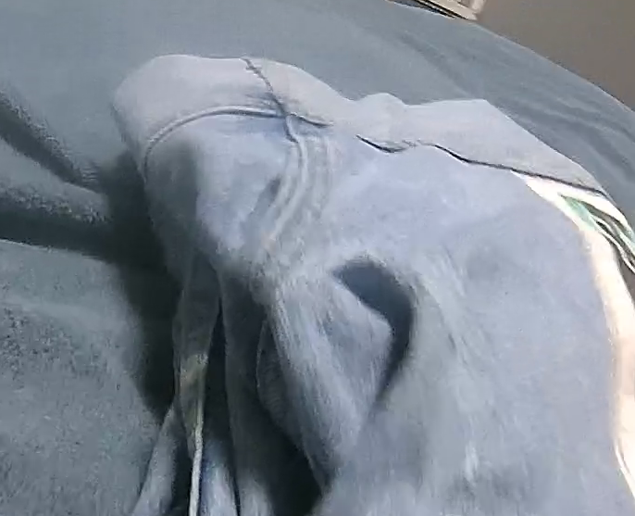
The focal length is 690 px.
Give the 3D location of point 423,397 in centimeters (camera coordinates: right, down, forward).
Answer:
(2.6, 3.3, 16.5)

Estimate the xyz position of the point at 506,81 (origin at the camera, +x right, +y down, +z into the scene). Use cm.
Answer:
(27.0, -25.3, 94.5)

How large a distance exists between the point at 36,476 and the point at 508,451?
0.130 metres

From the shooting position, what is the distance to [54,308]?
23.2cm

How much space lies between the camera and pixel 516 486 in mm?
171

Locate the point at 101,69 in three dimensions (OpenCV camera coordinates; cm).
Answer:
(-13.2, -12.3, 41.8)

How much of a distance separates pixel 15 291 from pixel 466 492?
16.6 cm

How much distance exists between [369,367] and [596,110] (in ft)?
3.053

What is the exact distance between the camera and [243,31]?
66.7 cm

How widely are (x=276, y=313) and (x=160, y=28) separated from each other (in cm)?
47.5

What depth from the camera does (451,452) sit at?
163 mm

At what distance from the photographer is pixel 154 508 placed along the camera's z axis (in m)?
0.188

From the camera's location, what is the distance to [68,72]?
0.390m

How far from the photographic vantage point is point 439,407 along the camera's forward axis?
16.6cm

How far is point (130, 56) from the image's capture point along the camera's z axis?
18.92 inches

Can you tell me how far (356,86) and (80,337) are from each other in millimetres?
481

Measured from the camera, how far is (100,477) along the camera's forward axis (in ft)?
0.624
